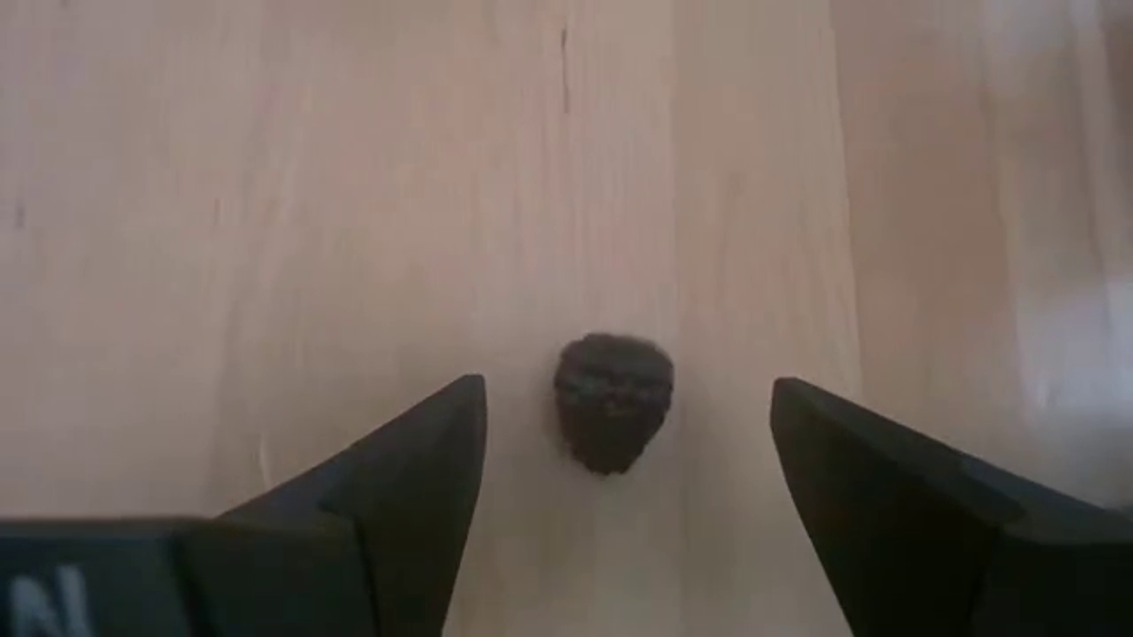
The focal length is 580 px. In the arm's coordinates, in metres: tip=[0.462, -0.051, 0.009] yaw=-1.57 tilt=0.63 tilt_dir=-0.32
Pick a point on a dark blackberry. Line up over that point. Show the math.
Dark blackberry: at (615, 402)
Where the gripper would land: (604, 417)
Error right in the picture ~ 0.002 m
Error up in the picture ~ 0.003 m
Picture right, in the arm's axes = (cos(yaw), sin(yaw)) = (cos(-1.57), sin(-1.57)) = (0.001, -1.000)
Picture up, in the arm's axes = (-sin(yaw), cos(yaw)) = (1.000, 0.001)
Move = error right * picture right + error up * picture up = 0.002 * (0.001, -1.000) + 0.003 * (1.000, 0.001) = (0.003, -0.002) m
New position = tip + move = (0.462, -0.051) + (0.003, -0.002) = (0.465, -0.053) m
Distance to move = sqrt(0.003**2 + (-0.002)**2) = 0.004 m
Lined up to begin with (within 0.02 m)? 0.004 < 0.02, so yes
